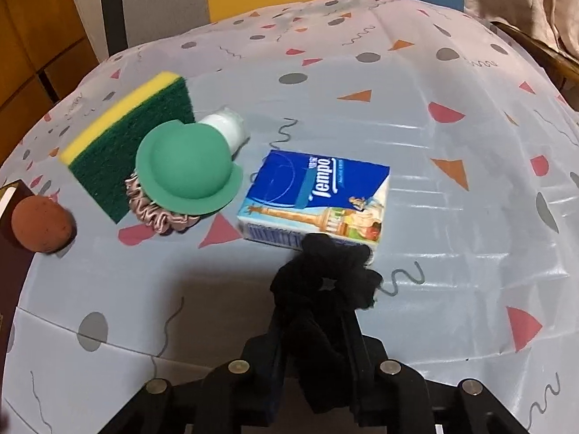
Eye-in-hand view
What's the straight distance from the pink scrunchie @ [161, 216] over to the green silicone cap @ [188, 167]?
(A) 5.1 centimetres (B) 1.5 centimetres (C) 3.4 centimetres (D) 2.2 centimetres
Answer: C
What's the distance between the black scrunchie @ [327, 284] and the blue tissue pack @ [318, 196]?
(A) 34.5 centimetres (B) 9.3 centimetres (C) 17.9 centimetres (D) 4.8 centimetres
Answer: D
Of the black scrunchie @ [327, 284] and the pink scrunchie @ [161, 216], which one is farther from the camera?
(A) the black scrunchie (B) the pink scrunchie
Answer: B
